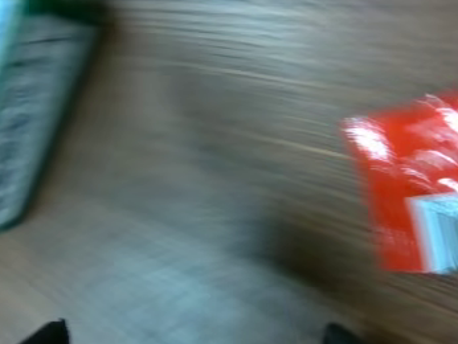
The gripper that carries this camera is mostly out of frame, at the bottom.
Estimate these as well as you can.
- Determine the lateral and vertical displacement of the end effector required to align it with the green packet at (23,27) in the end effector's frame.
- Left: 4.9 cm / up: 6.2 cm
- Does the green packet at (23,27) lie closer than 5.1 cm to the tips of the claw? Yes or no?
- No
